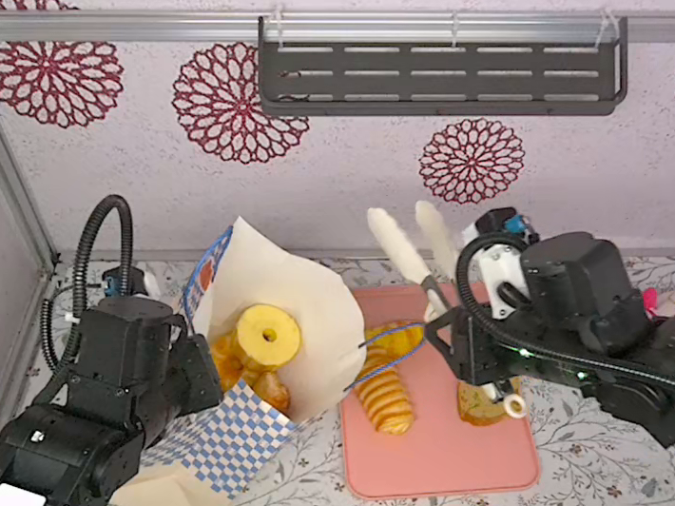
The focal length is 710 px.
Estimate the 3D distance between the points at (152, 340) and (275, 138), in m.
0.65
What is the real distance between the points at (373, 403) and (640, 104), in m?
0.61
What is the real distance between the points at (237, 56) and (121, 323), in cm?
61.9
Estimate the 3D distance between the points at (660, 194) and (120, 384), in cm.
100.1
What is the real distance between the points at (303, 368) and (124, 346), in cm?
47.5
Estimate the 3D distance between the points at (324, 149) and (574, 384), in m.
0.70
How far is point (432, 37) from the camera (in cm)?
94.8
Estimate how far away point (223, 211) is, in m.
1.22
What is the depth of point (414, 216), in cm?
75.1
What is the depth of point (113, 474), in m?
0.50
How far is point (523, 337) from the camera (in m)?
0.58
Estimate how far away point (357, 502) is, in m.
0.94
